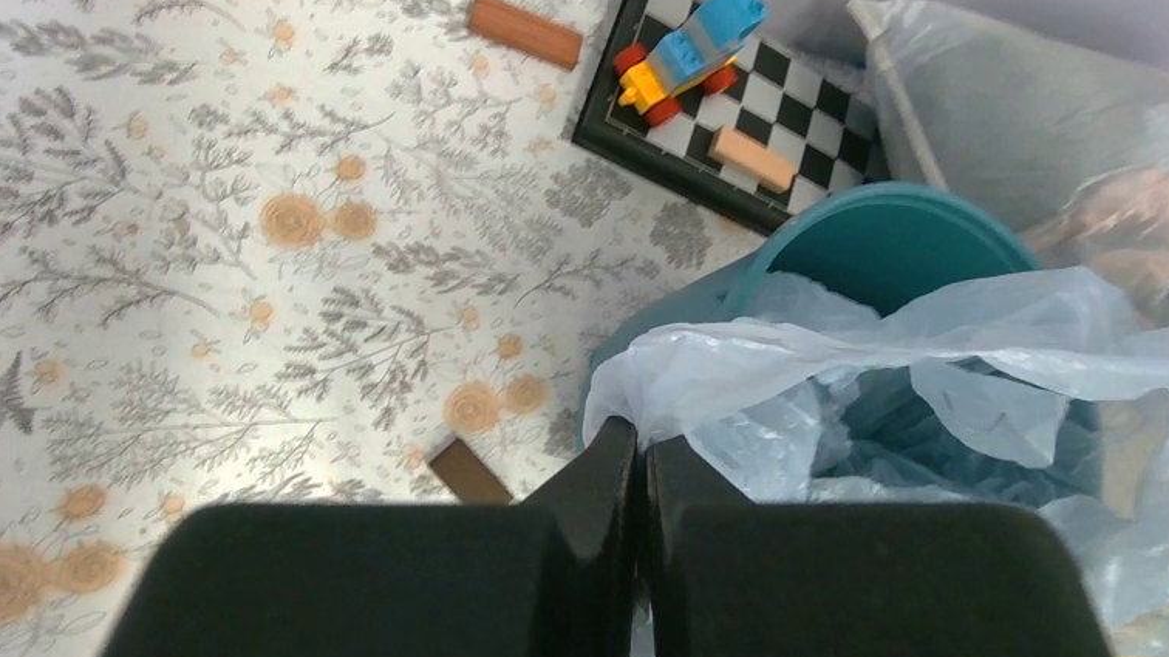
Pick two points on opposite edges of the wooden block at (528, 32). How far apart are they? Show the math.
True size ≈ 9.0 cm
Edge pixels: (470, 10), (578, 51)
Apparent size = √((578 - 470)² + (51 - 10)²) = 116 px
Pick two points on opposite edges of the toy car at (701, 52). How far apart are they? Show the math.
True size ≈ 12.7 cm
Edge pixels: (621, 103), (766, 12)
Apparent size = √((766 - 621)² + (103 - 12)²) = 171 px
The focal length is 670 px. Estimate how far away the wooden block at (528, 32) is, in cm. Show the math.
Depth = focal length × true size / apparent size = 670 × 9.0 / 116 = 52.0 cm
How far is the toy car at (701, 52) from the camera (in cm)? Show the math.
Depth = focal length × true size / apparent size = 670 × 12.7 / 171 = 49.8 cm
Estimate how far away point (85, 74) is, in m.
0.422
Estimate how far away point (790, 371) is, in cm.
14.8
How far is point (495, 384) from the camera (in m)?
0.504
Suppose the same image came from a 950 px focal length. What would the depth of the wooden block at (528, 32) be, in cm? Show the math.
Depth = focal length × true size / apparent size = 950 × 9.0 / 116 = 73.7 cm
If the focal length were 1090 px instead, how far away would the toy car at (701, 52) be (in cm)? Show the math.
Depth = focal length × true size / apparent size = 1090 × 12.7 / 171 = 81.0 cm
